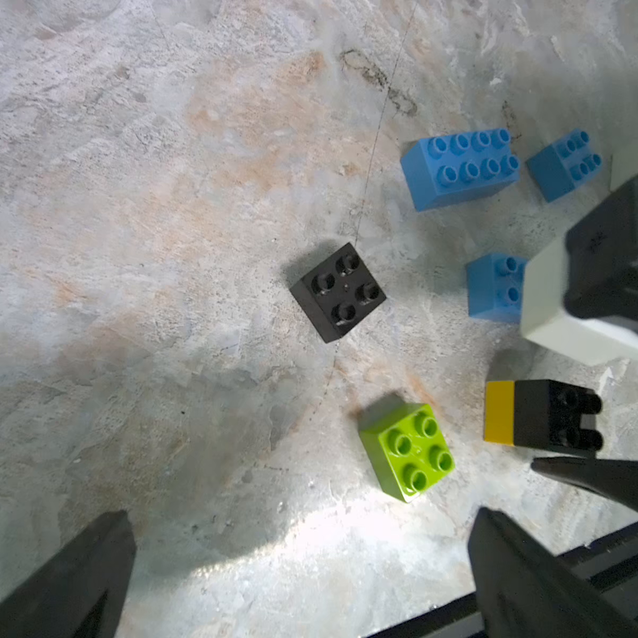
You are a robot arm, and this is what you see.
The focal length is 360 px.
[INFO] the lime green brick at (405, 450) / the long blue brick at (460, 165) distance: 14.9 cm
[INFO] the black square brick at (339, 290) span across: 3.6 cm
[INFO] larger camera distance the long blue brick at (460, 165) or the black square brick at (339, 290): The long blue brick
[INFO] the lime green brick at (405, 450) range from camera: 16.0 cm
